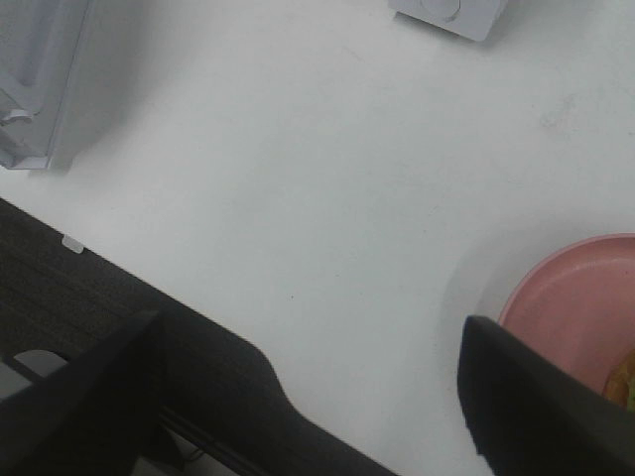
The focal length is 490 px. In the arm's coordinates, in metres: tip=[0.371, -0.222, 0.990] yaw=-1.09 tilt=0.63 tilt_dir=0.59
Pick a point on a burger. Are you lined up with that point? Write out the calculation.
Burger: at (625, 382)
Where the gripper would land if it went straight down: (337, 351)
Offset right in the image ≈ 0.181 m
Offset up in the image ≈ -0.019 m
Image right, in the arm's axes = (cos(yaw), sin(yaw)) = (cos(-1.09), sin(-1.09)) = (0.462, -0.887)
Image up, in the arm's axes = (-sin(yaw), cos(yaw)) = (0.887, 0.462)
Move = offset right * image right + offset up * image up = 0.181 * (0.462, -0.887) + (-0.019) * (0.887, 0.462) = (0.067, -0.169) m
Target = tip + move = (0.371, -0.222) + (0.067, -0.169) = (0.438, -0.391) m
Length of the move = sqrt(0.067^2 + (-0.169)^2) = 0.182 m
Lined up (within 0.02 m)? 0.182 >= 0.02, so no
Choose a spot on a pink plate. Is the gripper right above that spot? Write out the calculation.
Pink plate: at (575, 308)
Where the gripper would land if it went straight down: (337, 351)
Offset right in the image ≈ 0.170 m
Offset up in the image ≈ 0.030 m
Image right, in the arm's axes = (cos(yaw), sin(yaw)) = (cos(-1.09), sin(-1.09)) = (0.462, -0.887)
Image up, in the arm's axes = (-sin(yaw), cos(yaw)) = (0.887, 0.462)
Move = offset right * image right + offset up * image up = 0.170 * (0.462, -0.887) + 0.030 * (0.887, 0.462) = (0.105, -0.137) m
Target = tip + move = (0.371, -0.222) + (0.105, -0.137) = (0.476, -0.359) m
Length of the move = sqrt(0.105^2 + (-0.137)^2) = 0.173 m
Lined up (within 0.02 m)? 0.173 >= 0.02, so no
